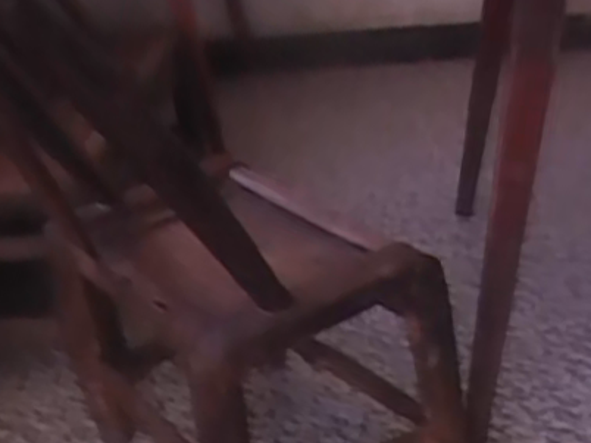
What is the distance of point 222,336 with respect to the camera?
2.554 ft

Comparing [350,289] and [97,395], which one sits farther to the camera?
[97,395]

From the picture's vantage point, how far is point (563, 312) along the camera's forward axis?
1297 mm

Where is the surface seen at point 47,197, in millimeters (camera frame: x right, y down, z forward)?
(-245, -23, 900)

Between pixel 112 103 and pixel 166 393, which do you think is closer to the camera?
pixel 112 103

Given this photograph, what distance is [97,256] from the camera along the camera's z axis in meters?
0.933

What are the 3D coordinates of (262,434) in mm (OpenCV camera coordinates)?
(-42, 268, 1126)

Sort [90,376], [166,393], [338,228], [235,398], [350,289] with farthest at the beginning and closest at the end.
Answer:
[166,393] > [90,376] > [338,228] > [350,289] > [235,398]

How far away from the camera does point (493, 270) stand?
987 millimetres

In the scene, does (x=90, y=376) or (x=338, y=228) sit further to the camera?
(x=90, y=376)

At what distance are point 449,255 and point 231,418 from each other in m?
0.795

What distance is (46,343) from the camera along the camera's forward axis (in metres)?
1.265

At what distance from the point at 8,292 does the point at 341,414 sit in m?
0.480

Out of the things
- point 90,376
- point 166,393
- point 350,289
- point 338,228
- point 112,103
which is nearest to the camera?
point 112,103

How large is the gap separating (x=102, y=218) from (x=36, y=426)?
1.104 feet

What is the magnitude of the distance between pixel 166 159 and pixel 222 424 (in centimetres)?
24.2

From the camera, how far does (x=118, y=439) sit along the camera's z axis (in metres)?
1.109

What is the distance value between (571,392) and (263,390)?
0.395 meters

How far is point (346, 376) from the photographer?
1119 mm

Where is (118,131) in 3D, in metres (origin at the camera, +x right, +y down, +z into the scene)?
(-0.136, -0.068, 0.700)

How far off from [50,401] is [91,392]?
0.191m

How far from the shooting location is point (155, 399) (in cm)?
124.1

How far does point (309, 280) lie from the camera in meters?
0.905
